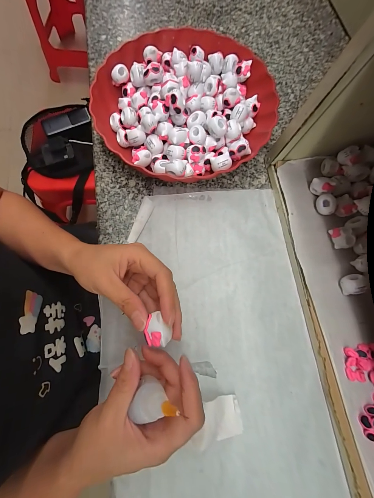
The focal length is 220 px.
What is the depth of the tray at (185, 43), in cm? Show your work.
Endpoints: (90, 104), (279, 104)
True size: about 26.8 cm
Size in pixels = 279 - 90 = 189 px
Depth = focal length * true size / size in pixels = 220 * 26.8 / 189 = 31.2 cm
